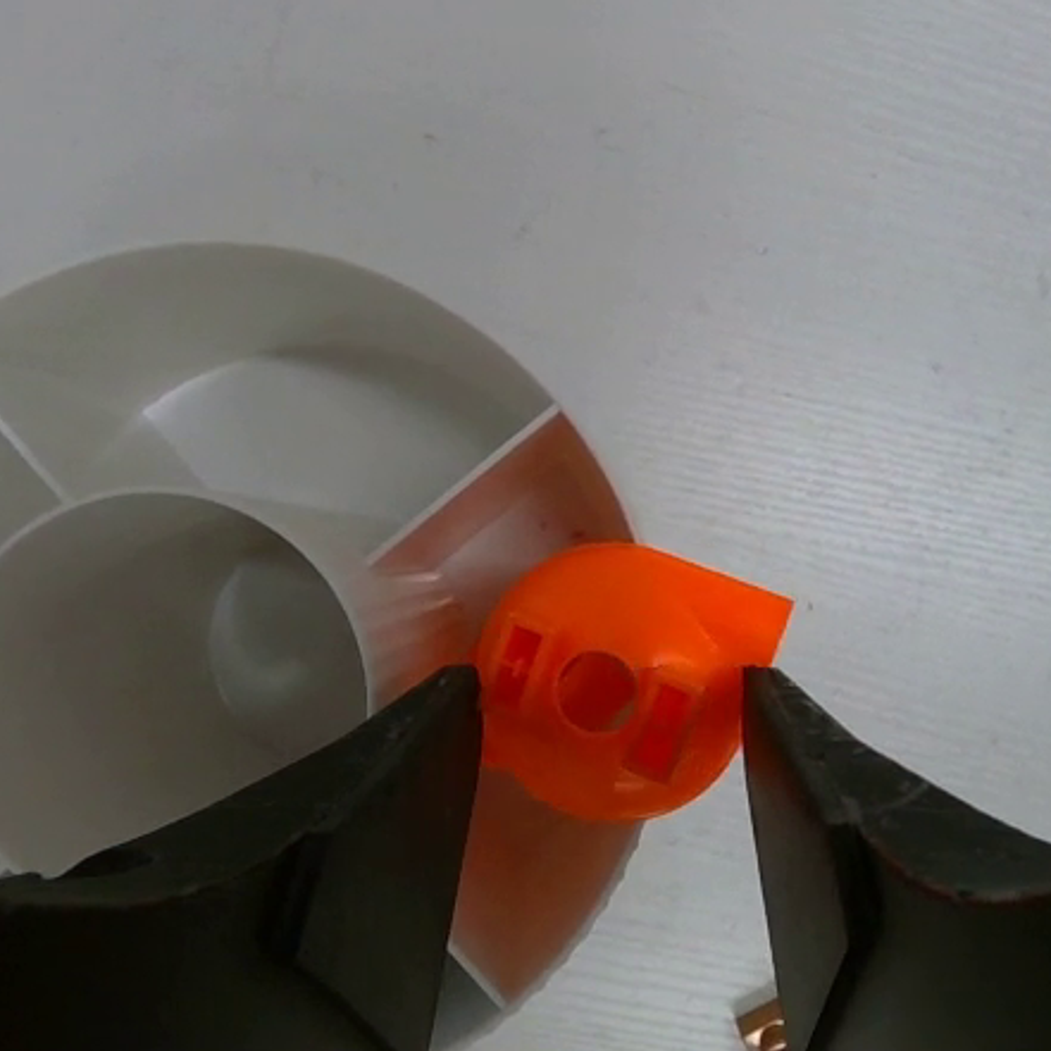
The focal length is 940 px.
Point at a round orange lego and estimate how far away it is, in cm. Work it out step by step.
Pixel: (630, 680)
Edges: (565, 811), (664, 551)
Span in pixels = sqrt((664 - 565)**2 + (811 - 551)**2) = 278 px
True span ~ 4.4 cm
Depth = focal length * true span / span in pixels = 940 * 4.4 / 278 = 14.9 cm
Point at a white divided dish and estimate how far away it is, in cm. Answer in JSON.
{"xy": [229, 268], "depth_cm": 15.9}
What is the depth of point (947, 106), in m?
0.254
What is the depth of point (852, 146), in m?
0.253
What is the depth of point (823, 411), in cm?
25.4
